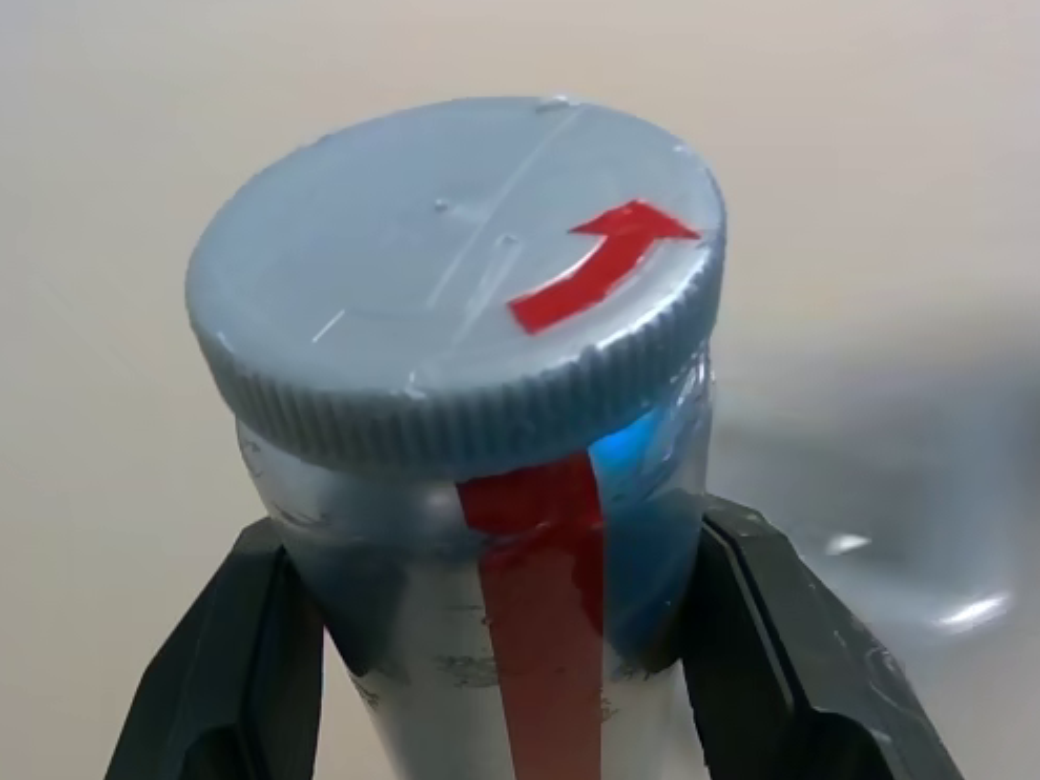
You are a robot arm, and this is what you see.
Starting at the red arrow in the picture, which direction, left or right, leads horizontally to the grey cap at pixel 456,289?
left

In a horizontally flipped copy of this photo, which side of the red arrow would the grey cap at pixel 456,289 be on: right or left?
right

